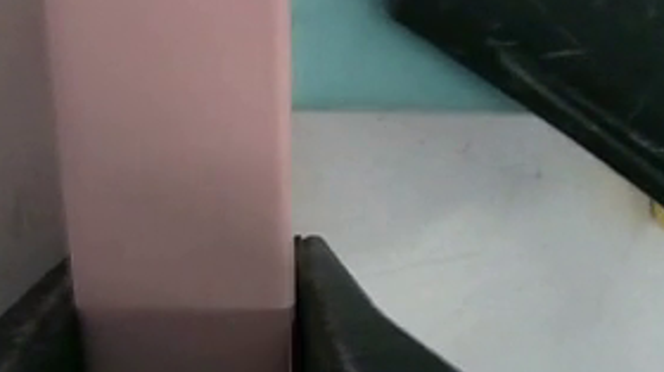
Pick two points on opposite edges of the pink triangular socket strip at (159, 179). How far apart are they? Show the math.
Actual span ≈ 2.5 cm
Opposite edges: (63, 180), (289, 178)
Apparent span = sqrt((289 - 63)^2 + (180 - 178)^2) = 226 px
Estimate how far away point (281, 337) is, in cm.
11.0
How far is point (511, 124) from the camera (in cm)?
21.4
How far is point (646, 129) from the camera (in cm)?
10.5
